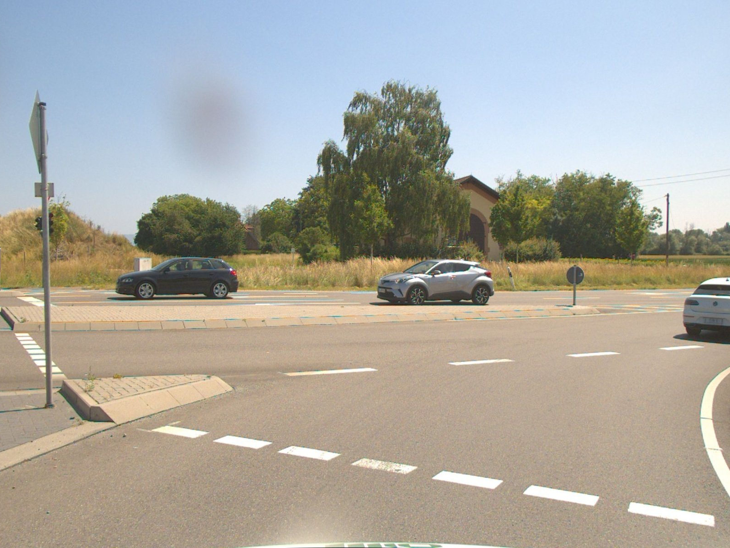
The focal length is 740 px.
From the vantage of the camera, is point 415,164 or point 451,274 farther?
point 415,164

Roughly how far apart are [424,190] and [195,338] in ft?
156

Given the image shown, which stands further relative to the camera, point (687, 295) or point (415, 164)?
point (415, 164)

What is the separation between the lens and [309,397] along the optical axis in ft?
28.7

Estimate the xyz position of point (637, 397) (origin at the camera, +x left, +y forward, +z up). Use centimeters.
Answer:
(-350, 956, -151)

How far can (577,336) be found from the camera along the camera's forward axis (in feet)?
57.0

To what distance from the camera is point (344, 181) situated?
67.3 meters

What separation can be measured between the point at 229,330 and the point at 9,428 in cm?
983

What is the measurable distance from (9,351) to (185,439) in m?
7.04

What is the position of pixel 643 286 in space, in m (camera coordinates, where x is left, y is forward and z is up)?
(-15.05, 40.33, -0.63)

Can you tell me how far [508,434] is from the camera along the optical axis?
7.02 meters

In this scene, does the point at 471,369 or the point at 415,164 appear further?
the point at 415,164

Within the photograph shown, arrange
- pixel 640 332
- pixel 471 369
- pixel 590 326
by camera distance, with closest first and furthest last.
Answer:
pixel 471 369 → pixel 640 332 → pixel 590 326

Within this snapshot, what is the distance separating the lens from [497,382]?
1038cm

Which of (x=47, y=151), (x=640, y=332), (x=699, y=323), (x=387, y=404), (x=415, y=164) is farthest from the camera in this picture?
(x=415, y=164)

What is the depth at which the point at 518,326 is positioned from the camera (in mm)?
19139

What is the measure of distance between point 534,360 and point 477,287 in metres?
13.5

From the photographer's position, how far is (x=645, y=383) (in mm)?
10796

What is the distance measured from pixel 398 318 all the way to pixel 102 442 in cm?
1403

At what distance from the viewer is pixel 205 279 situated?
25814 millimetres

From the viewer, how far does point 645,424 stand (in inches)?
305

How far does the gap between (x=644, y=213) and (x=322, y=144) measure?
28.4 meters

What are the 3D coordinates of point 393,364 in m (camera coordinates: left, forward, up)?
(-0.45, 11.83, -1.38)
